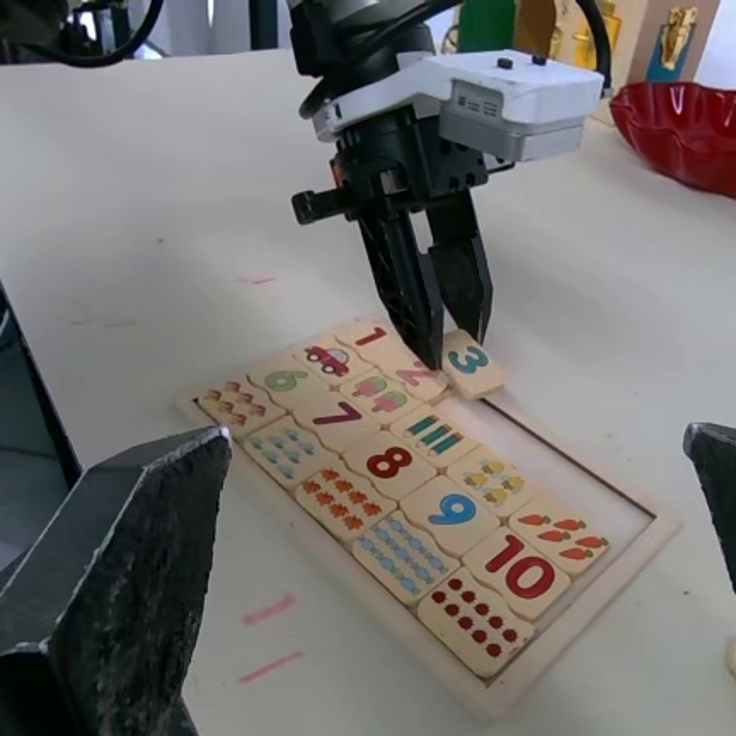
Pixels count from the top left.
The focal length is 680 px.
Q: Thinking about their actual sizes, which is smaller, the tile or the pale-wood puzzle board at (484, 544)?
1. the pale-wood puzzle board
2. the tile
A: 2.
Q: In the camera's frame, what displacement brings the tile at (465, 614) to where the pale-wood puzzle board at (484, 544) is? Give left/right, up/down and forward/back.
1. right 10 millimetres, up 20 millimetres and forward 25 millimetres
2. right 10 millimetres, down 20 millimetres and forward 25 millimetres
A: 1.
